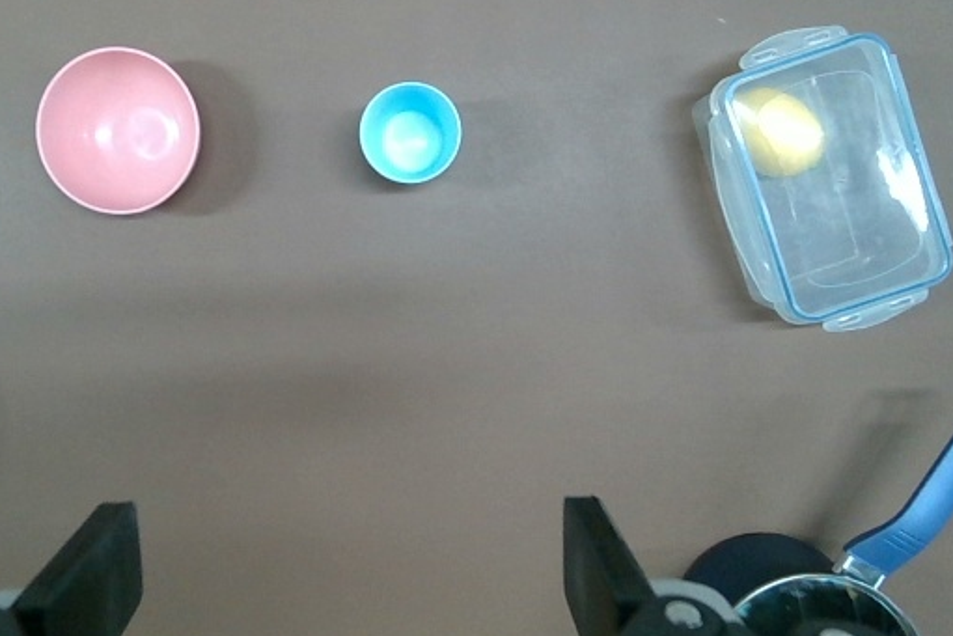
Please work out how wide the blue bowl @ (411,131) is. about 8.3 centimetres
